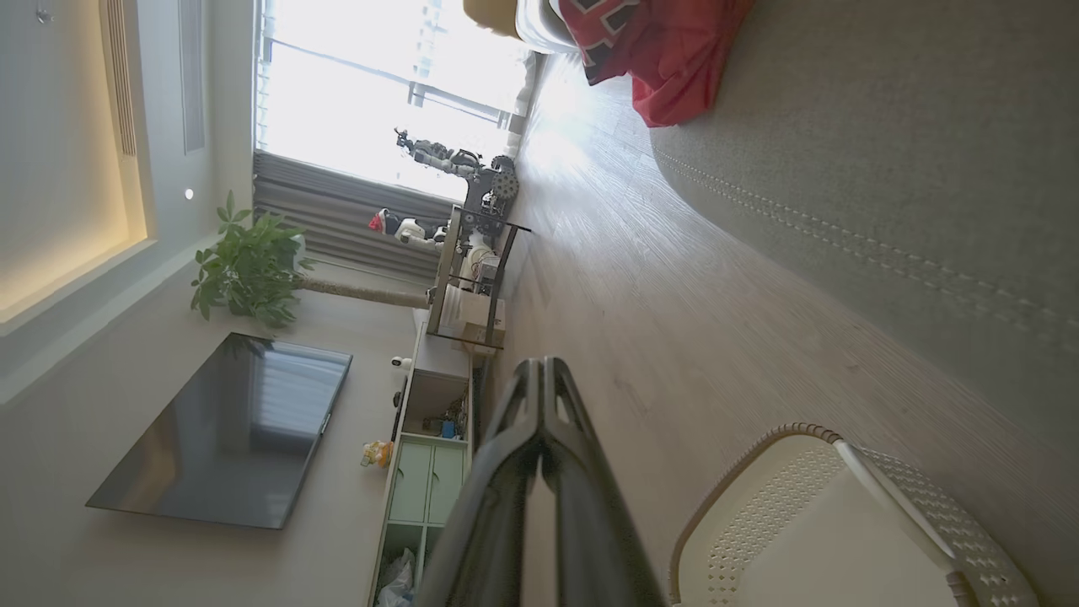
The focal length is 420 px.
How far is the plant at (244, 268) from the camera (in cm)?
340.2
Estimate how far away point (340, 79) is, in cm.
344.6
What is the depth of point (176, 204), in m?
3.257
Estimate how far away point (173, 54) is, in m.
2.862
